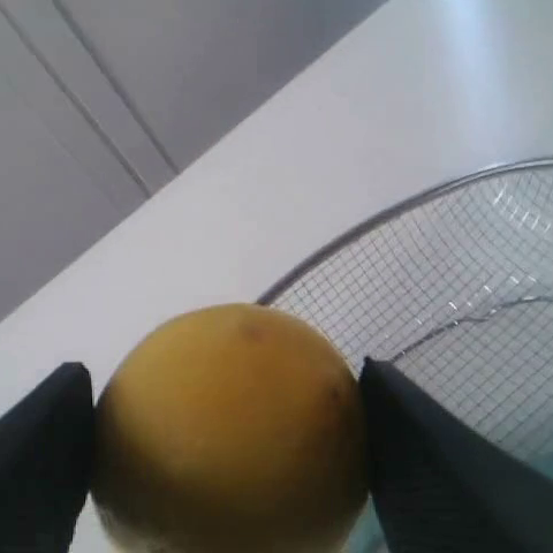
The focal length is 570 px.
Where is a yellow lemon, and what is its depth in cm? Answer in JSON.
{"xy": [232, 432], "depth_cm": 9.6}
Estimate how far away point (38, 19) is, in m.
0.673
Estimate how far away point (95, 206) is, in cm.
79.1
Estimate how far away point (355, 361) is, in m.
0.318
